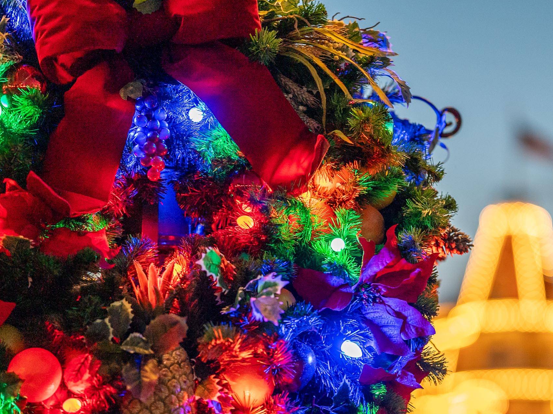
**Tell me the distance from the viewpoint to the magenta poinsettia flower at pixel (377, 293). Answer in feet.**
5.0 ft.

**What's the length of the vector from the purple grape cluster ornament at pixel (151, 135) to the red apple ornament at pixel (36, 373) in feet?**
1.3 ft.

**depth from camera for the red apple ornament at pixel (36, 373)
Answer in feet.**
4.4 ft.

**Check whether the distance from the camera to the point at (152, 386) is below 2.4 ft. Yes or no?**
No.

**Estimate how far from the lens the pineapple ornament at pixel (159, 392) is. Answer in feet.**
4.5 ft.

**Could you estimate how far the purple grape cluster ornament at pixel (151, 135) is from the camera in feet?**
5.1 ft.

**What's the length of the vector from the pineapple ornament at pixel (159, 392) to the bow tail at pixel (249, 112) in feet?**
1.4 ft.

**Could you estimate how far the bow tail at pixel (249, 112) is from the camera in feet?**
4.9 ft.

